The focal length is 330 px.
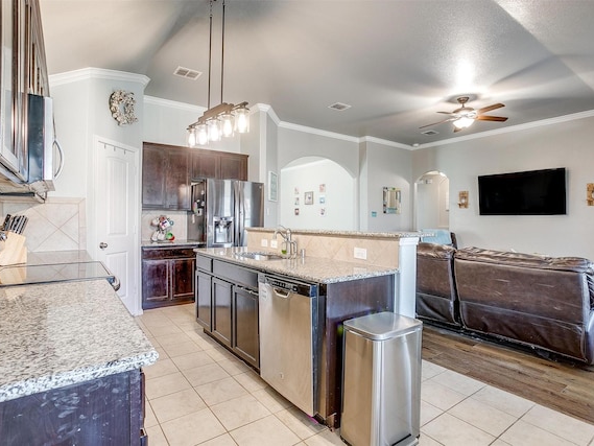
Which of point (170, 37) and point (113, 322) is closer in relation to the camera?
point (113, 322)

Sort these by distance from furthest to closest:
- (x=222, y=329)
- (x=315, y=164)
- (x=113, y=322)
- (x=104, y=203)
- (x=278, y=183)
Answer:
(x=315, y=164) → (x=278, y=183) → (x=104, y=203) → (x=222, y=329) → (x=113, y=322)

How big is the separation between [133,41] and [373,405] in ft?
11.8

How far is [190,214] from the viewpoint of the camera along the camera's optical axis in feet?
17.0

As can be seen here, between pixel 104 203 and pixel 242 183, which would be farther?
pixel 242 183

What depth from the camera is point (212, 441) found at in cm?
185

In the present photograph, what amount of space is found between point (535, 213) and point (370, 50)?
172 inches

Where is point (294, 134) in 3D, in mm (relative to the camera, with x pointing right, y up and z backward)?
(-45, 1688, -6227)

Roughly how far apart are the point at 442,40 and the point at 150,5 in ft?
8.81

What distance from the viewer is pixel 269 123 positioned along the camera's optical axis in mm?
5471

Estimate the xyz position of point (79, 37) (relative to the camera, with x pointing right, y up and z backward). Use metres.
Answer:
(-1.90, 1.63, -2.82)

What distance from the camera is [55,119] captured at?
3495 millimetres

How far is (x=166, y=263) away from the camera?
4503mm

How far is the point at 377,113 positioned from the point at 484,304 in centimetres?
346

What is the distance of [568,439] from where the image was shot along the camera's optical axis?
193 centimetres

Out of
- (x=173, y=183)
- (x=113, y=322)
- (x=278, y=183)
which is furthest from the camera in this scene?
(x=278, y=183)

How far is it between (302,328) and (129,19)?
2.82 metres

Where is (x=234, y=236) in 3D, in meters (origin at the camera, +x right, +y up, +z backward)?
(-0.95, -0.21, -4.93)

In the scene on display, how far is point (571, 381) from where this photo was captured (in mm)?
2612

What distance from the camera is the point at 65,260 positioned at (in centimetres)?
266

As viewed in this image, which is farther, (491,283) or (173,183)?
(173,183)

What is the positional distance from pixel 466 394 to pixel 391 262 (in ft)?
3.70

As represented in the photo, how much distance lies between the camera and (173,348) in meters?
3.16
